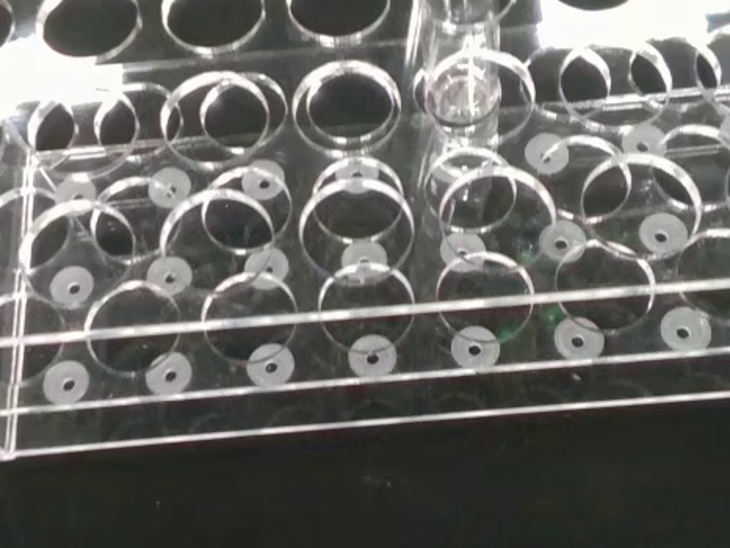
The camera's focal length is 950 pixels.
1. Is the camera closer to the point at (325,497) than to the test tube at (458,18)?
No.
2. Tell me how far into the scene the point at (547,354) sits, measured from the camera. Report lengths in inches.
8.4 in.
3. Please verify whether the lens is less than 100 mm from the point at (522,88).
No.
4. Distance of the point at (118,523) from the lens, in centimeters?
21.2 cm.
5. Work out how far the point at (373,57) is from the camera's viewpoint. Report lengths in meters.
0.182 m.
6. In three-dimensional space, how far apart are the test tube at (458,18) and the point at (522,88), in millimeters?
18 mm.
